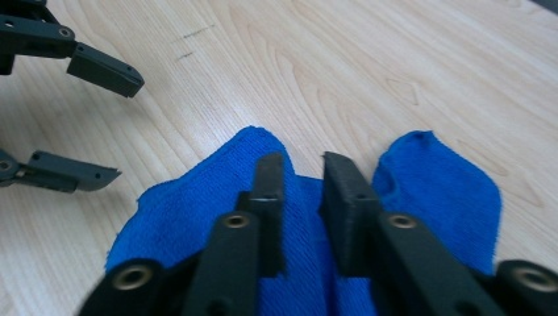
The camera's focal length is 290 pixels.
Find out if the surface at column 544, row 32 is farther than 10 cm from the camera yep
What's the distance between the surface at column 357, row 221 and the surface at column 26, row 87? About 26.5 cm.
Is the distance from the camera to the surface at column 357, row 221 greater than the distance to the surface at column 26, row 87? nope
